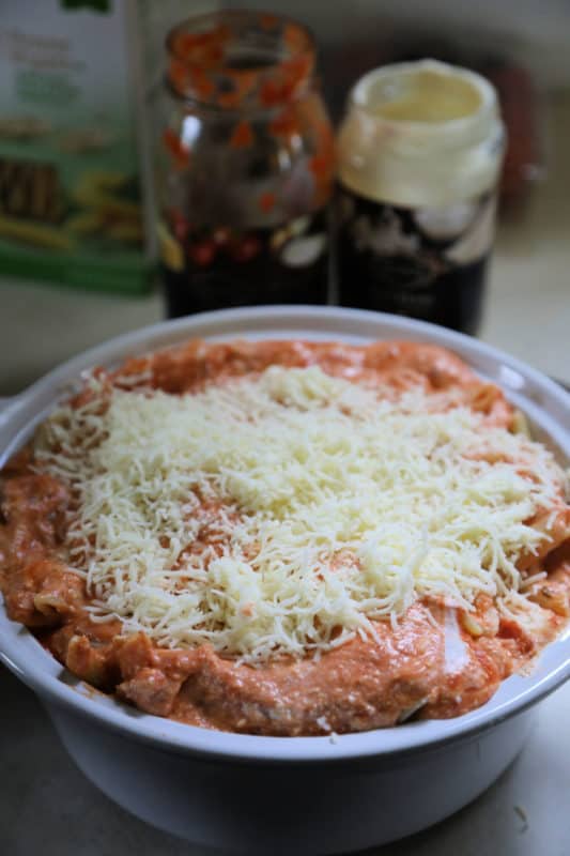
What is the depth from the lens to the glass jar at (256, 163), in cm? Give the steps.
Edge pixels: (236, 9), (236, 307)
True size parallel to the image plane ≈ 14.0 cm
Size in the image = 307 − 9 = 298 px
Focal length ≈ 1490 px
Depth = focal length × true size ÷ size in the image = 1490 × 14.0 ÷ 298 = 70.0 cm
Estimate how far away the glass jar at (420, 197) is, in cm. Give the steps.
Edge pixels: (430, 59), (399, 314)
True size parallel to the image plane ≈ 12.2 cm
Size in the image = √((430 − 399)² + (314 − 59)²) = 257 px
Depth = focal length × true size ÷ size in the image = 1490 × 12.2 ÷ 257 = 70.7 cm
